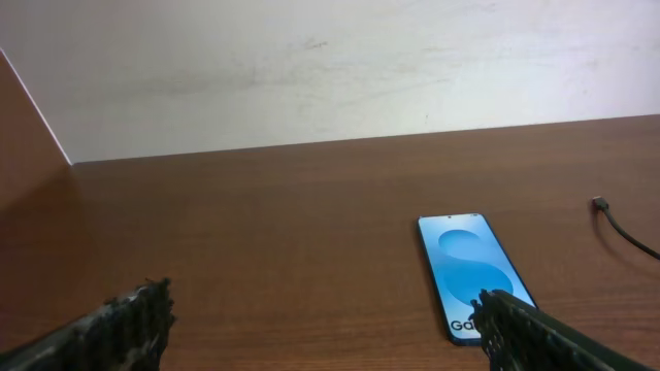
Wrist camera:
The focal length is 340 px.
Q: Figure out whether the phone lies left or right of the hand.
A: Right.
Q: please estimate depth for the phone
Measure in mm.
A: Roughly 317 millimetres.
